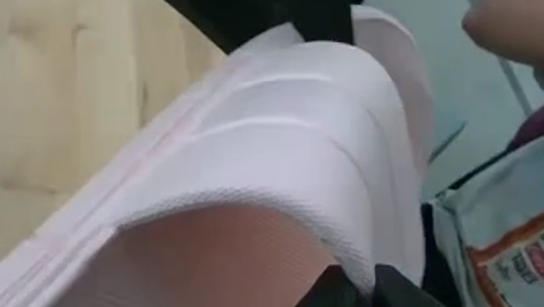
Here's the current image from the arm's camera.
- which is nearer, pixel (418,13) or pixel (487,5)
Format: JSON
- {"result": "pixel (487,5)"}
- please estimate depth for pixel (260,23)
I need it in cm. Format: JSON
- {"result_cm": 19.1}
- Less than 20 cm between the lens and pixel (354,223)? Format: JSON
- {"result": true}
- Pixel (457,49) or pixel (280,64): which one is farther away from the camera? Format: JSON
- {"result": "pixel (457,49)"}
- Estimate the camera's range to pixel (64,166). I need it in cm. Format: JSON
- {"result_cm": 37.7}
